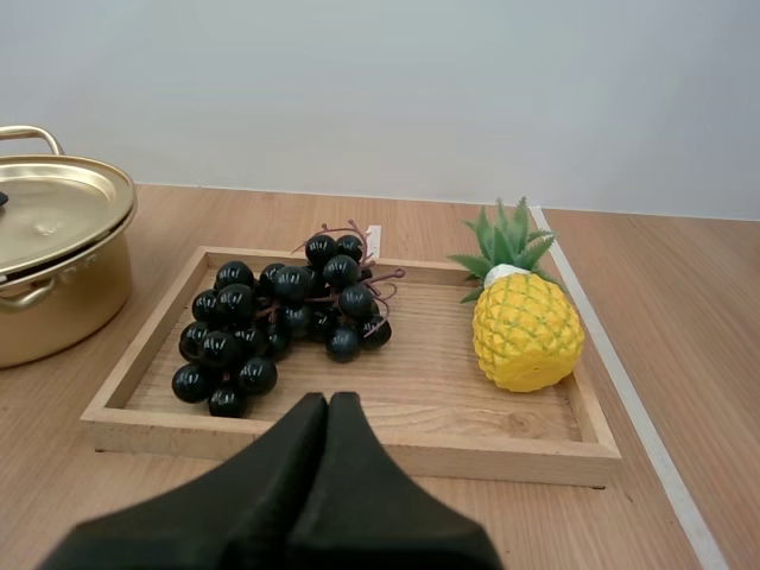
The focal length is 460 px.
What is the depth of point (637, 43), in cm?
38.6
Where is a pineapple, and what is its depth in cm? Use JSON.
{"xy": [526, 323], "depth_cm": 23.5}
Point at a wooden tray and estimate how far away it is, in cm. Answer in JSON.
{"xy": [444, 422], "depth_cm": 24.7}
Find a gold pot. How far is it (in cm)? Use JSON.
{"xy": [69, 208], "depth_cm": 28.9}
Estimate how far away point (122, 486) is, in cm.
21.9
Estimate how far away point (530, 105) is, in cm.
41.9
